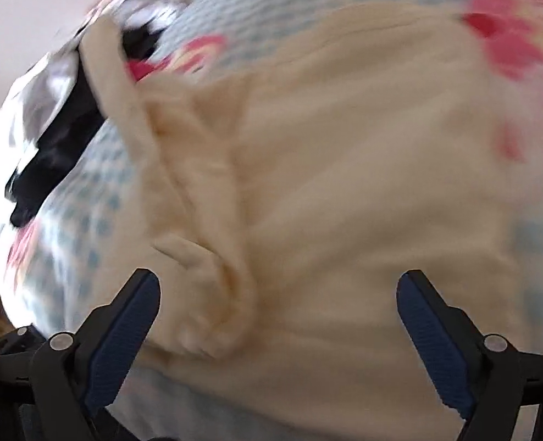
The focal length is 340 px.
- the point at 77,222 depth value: 0.31m
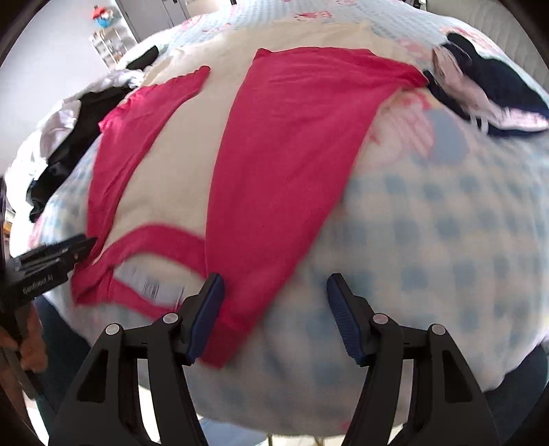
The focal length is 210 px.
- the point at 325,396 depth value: 0.08m
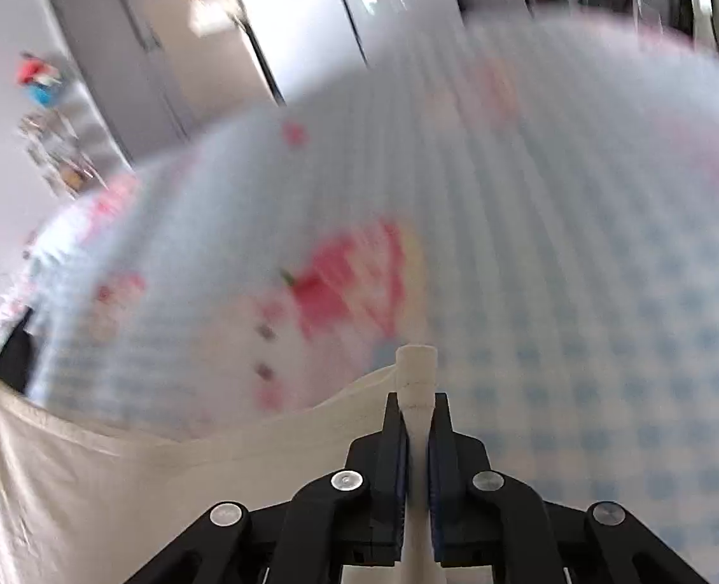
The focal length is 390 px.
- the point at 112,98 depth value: 1.88m
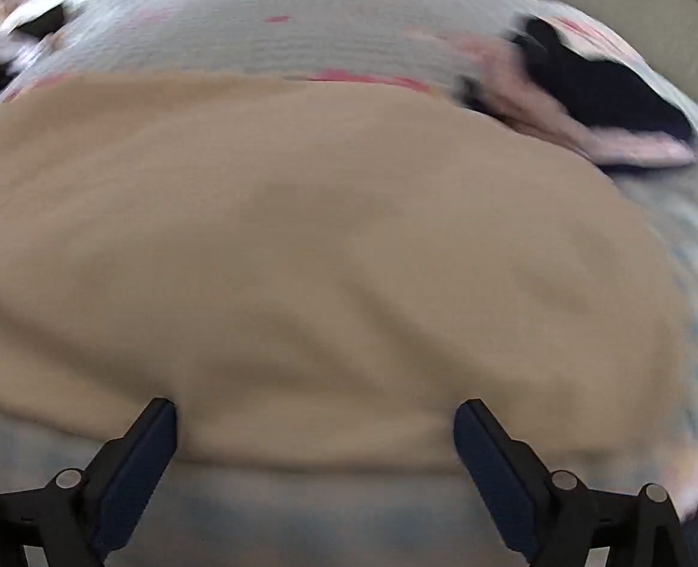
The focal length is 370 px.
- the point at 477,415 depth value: 0.10m
